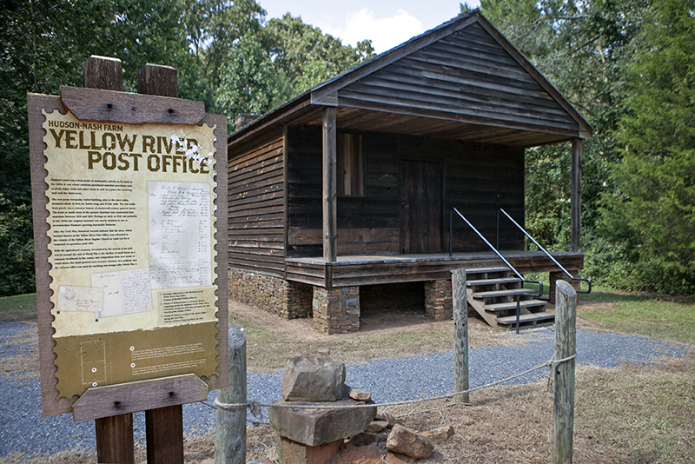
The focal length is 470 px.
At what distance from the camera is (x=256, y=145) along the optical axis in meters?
11.3

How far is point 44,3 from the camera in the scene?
15.3m

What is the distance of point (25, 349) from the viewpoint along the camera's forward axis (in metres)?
7.32

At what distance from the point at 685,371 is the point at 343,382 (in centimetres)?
500

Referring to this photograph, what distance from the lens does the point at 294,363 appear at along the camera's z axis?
11.1 ft

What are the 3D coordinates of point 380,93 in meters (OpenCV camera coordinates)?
(0.60, -2.56, 8.69)

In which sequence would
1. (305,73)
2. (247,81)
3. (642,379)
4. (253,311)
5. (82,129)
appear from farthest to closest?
(305,73), (247,81), (253,311), (642,379), (82,129)

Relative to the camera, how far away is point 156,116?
2.05 metres

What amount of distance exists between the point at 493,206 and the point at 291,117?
612 cm

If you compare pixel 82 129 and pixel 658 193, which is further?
pixel 658 193

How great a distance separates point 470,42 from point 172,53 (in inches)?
585

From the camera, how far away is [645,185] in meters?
13.0

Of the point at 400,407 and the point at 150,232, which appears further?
the point at 400,407

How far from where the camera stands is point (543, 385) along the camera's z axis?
5.32 m

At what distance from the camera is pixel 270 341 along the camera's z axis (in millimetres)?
7691

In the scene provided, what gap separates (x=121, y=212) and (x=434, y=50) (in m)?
8.67

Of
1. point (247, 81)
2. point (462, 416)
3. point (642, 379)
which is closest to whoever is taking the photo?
point (462, 416)

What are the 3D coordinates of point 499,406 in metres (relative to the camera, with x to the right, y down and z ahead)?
(1.50, 1.72, 4.63)

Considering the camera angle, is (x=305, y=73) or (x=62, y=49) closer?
(x=62, y=49)

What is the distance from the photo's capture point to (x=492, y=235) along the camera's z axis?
1254 cm

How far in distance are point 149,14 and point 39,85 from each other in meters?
7.16

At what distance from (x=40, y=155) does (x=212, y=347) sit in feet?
3.48

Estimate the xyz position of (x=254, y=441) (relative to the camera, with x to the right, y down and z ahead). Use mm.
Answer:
(-750, 1701, 3811)
